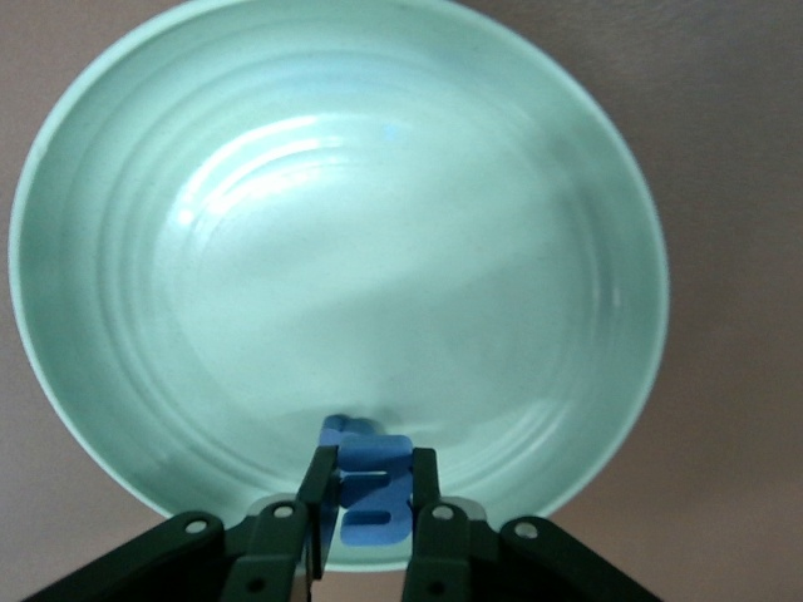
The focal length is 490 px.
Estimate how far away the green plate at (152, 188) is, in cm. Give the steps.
Physical size ≈ 18.9 cm
Edge pixels: (9, 263), (666, 263)
Size in pixels = 666 − 9 = 657 px
Distance = focal length × physical size / size in pixels = 490 × 18.9 / 657 = 14.1 cm
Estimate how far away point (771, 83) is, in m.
0.14
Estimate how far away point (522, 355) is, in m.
0.18
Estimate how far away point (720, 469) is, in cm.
20.8
